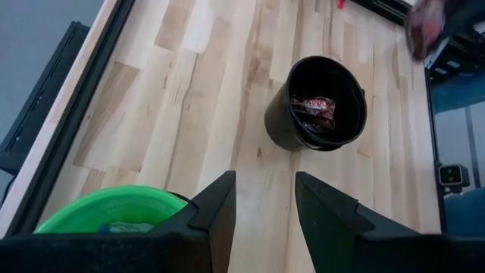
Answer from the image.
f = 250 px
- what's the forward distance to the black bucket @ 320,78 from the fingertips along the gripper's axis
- About 13.5 inches.
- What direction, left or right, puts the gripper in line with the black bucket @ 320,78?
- Right.
